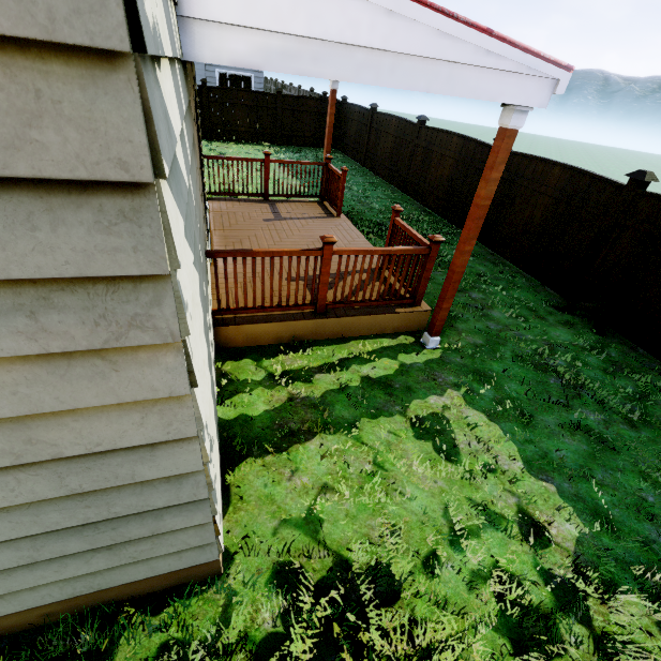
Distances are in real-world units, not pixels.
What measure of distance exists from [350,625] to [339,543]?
1.59 feet

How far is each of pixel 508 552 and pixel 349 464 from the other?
1.40 meters

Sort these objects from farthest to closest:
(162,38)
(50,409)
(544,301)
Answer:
(544,301)
(50,409)
(162,38)

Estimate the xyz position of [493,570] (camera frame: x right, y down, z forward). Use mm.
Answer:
(1231, 1817, 2634)

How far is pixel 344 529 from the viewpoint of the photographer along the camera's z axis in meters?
2.73

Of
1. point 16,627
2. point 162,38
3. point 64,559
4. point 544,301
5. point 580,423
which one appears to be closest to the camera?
point 162,38

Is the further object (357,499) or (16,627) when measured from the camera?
(357,499)

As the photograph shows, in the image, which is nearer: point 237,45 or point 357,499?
point 237,45

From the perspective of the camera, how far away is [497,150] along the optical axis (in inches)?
132

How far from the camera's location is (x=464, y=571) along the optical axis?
260 cm

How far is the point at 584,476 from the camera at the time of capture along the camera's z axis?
341 centimetres

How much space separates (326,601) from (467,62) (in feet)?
13.6

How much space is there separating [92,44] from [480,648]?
333 centimetres

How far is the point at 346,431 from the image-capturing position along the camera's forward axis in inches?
134

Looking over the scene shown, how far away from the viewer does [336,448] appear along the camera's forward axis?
10.9ft

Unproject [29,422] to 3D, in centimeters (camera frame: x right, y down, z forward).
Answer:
(-103, 31, 116)

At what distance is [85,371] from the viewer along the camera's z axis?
1095 millimetres

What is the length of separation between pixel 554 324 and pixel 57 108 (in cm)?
658

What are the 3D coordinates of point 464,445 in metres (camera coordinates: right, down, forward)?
(1.36, 1.17, 3.53)

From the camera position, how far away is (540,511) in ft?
10.0

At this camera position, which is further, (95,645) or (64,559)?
(95,645)

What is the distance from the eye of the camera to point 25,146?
72cm

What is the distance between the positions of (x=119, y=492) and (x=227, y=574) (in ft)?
4.36
